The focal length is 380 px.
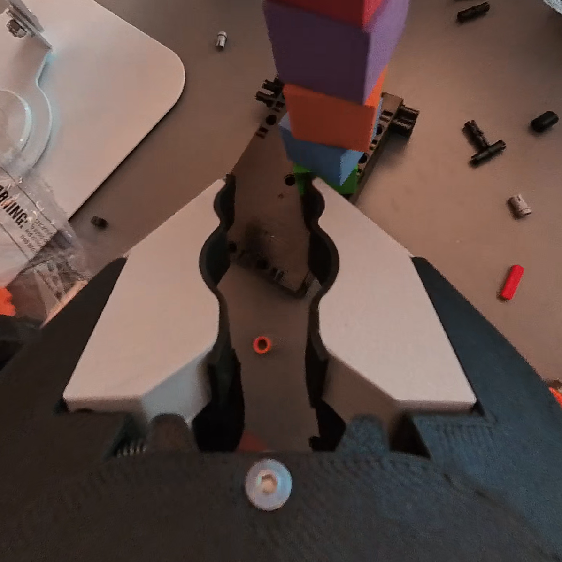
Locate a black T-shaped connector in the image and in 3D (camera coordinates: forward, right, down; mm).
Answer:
[483,148], at (178, 99, -67)

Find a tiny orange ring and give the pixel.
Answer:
(261,344)

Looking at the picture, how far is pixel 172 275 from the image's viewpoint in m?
0.088

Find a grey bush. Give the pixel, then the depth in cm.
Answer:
(518, 205), 17.2 cm

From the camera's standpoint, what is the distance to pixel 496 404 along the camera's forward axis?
0.221 feet

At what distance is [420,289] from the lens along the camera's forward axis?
8.6cm

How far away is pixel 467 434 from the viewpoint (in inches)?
2.51

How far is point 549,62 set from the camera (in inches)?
7.20

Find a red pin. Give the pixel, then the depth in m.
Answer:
(510, 281), 0.169 m

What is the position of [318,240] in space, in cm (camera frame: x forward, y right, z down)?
(10.3, 1.0, -1.3)

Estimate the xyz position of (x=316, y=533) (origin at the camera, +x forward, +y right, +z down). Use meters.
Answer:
(0.051, 0.004, 0.029)

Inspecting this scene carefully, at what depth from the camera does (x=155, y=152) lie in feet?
0.688

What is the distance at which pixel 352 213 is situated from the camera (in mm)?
109

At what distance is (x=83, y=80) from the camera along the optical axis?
22.1 centimetres
